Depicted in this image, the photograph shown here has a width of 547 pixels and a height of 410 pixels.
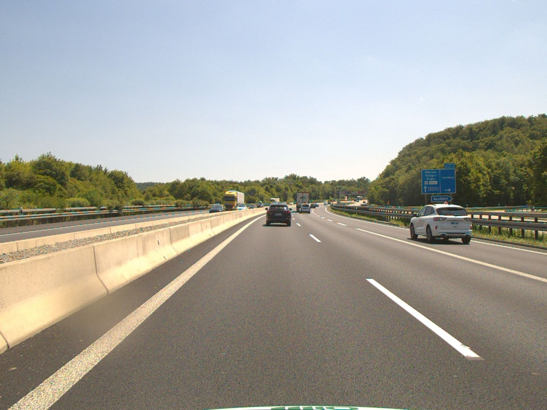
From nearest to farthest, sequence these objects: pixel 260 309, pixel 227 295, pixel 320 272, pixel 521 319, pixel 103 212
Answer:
pixel 521 319 < pixel 260 309 < pixel 227 295 < pixel 320 272 < pixel 103 212

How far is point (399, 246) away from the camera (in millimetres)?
21195

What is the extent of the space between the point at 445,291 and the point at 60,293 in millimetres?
6584

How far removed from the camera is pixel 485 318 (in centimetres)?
775

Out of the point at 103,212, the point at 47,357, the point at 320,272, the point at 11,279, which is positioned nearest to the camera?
the point at 47,357

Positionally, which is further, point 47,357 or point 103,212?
point 103,212

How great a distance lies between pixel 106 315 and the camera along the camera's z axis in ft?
25.5

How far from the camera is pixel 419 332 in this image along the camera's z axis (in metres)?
6.68

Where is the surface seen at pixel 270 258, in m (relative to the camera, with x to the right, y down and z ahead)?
(-0.07, 1.47, 16.08)

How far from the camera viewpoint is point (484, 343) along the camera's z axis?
6196 mm

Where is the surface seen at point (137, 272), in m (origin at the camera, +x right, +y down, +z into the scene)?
(-2.78, 1.32, 11.38)

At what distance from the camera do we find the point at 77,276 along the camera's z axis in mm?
8319

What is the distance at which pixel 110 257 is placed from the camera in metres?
10.1

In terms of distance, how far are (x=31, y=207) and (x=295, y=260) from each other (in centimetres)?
3528

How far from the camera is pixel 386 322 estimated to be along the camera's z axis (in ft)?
24.0

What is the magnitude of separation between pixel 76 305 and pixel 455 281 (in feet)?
24.3

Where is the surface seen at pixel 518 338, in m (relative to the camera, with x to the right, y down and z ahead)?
(2.85, 1.49, 6.38)

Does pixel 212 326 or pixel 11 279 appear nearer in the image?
pixel 11 279

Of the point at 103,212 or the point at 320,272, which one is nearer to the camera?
the point at 320,272

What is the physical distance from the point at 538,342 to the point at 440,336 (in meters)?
1.10

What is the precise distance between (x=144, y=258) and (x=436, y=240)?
14369mm

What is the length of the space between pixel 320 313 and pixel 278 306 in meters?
0.90

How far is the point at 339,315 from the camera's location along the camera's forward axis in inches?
305
